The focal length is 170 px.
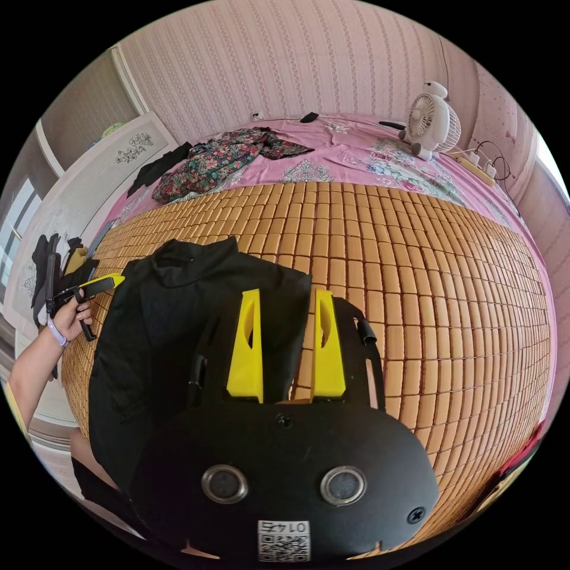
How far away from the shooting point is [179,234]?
14.20 inches

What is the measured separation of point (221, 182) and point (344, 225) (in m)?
0.411

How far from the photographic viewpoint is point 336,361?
2.69 inches

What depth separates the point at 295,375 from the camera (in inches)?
7.32

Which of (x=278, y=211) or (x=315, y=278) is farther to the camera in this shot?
(x=278, y=211)

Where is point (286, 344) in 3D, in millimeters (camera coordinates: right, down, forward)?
(3, 63, 192)

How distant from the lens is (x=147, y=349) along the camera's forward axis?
0.763 ft

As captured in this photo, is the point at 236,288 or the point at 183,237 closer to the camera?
the point at 236,288

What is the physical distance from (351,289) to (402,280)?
82mm

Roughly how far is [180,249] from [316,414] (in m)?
0.363

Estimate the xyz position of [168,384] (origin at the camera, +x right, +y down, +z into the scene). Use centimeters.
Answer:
(-18.3, 14.8, 20.2)

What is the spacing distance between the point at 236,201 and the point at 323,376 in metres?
0.418

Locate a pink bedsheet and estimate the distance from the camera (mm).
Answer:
(350, 148), 422 mm

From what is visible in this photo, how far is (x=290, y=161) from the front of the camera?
16.39 inches

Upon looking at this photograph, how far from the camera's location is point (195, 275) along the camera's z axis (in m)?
0.269

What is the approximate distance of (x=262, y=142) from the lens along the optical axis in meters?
0.505

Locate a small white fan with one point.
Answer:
(433,119)

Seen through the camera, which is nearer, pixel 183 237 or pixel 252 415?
pixel 252 415

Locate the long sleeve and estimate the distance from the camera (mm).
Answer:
(178, 309), 254 mm

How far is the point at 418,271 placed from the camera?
209 mm
